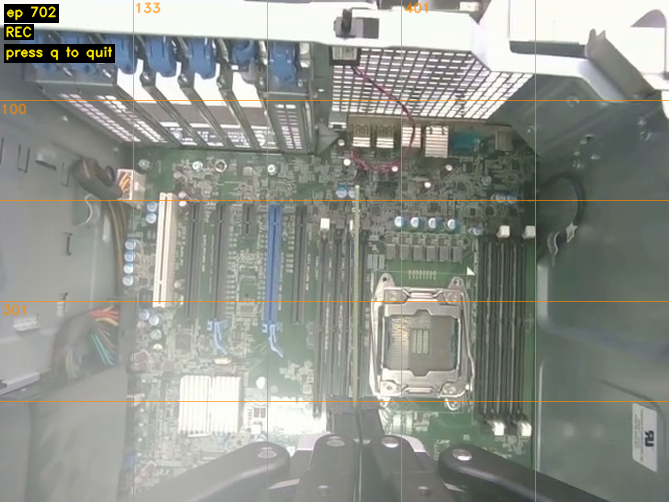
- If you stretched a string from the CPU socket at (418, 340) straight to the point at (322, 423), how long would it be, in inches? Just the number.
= 3.8
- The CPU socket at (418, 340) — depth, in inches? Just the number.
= 12.4
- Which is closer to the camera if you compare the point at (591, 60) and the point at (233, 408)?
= point at (591, 60)
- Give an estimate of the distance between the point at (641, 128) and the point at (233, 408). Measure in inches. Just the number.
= 12.1
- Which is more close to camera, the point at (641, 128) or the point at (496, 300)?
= point at (641, 128)
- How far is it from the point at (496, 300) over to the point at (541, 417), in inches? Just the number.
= 3.7
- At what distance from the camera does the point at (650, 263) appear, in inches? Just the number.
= 7.9
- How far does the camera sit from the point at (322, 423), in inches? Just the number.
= 12.2
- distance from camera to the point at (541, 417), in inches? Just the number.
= 12.1
